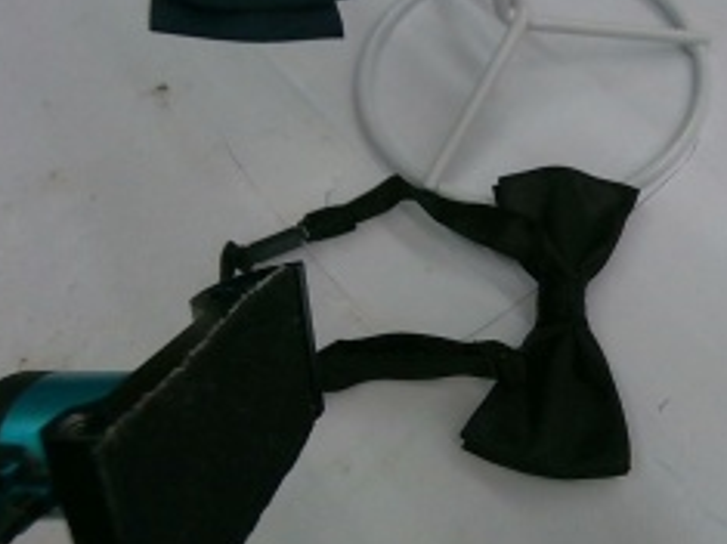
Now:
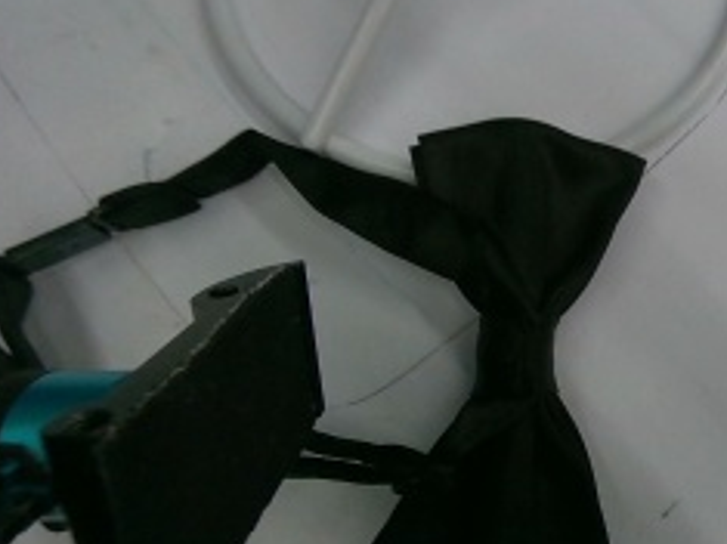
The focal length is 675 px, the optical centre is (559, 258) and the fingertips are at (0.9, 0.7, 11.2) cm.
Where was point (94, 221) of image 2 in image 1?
[300, 228]
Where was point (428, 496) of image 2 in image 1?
[510, 378]
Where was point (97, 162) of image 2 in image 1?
[291, 203]
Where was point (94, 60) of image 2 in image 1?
[289, 144]
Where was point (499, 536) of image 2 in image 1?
[555, 401]
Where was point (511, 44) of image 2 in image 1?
[553, 129]
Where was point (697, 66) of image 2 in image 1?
[671, 140]
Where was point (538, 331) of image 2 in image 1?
[576, 283]
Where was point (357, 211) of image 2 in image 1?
[460, 222]
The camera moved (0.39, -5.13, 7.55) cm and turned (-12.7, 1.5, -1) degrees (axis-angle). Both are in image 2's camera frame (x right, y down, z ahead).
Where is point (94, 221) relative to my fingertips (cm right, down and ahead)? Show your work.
Match in image 1: (300, 228)
Lens distortion: small
Without the rotation = (300, 228) rotated by (12.7, -1.5, 1) degrees = (271, 68)
Disparity in x = 271 − 94 = 177 px
Pixels from centre = 271 − 559 = -288 px
Depth = (focal length × move right − pixels from centre × move ahead) / disparity = (675 × 0.39 − (-288) × 7.55) / 177 = (263.25 − (-2174.4)) / 177 = 2437.65 / 177 = 13.8 cm
Right of the camera = (x − centre x) × depth / focal length = (94 − 559) × 13.8 / 675 = -9.5 cm
Down from the camera = (y − centre y) × depth / focal length = (221 − 258) × 13.8 / 675 = -0.8 cm
Offset = (right, down, depth) − fingertips = (-9.5, -0.8, 13.8) − (0.9, 0.7, 11.2) = (-10.4, -1.5, 2.6) cm
Between the fingers? no
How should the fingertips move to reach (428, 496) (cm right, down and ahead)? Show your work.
Match in image 1: (510, 378)
Lens distortion: small
Without the rotation = (510, 378) rotated by (12.7, -1.5, 1) degrees = (492, 226)
Disparity in y = 226 − 496 = -270 px
Pixels from centre = 226 − 258 = -32 px
Depth = (focal length × move down − pixels from centre × move ahead) / disparity = (675 × (-5.13) − (-32) × 7.55) / (-270) = (-3462.75 − (-241.6)) / (-270) = -3221.15 / (-270) = 11.9 cm
Right of the camera = (x − centre x) × depth / focal length = (428 − 559) × 11.9 / 675 = -2.3 cm
Down from the camera = (y − centre y) × depth / focal length = (496 − 258) × 11.9 / 675 = 4.2 cm
Offset = (right, down, depth) − fingertips = (-2.3, 4.2, 11.9) − (0.9, 0.7, 11.2) = (-3.2, 3.5, 0.7) cm
Between the fingers? no
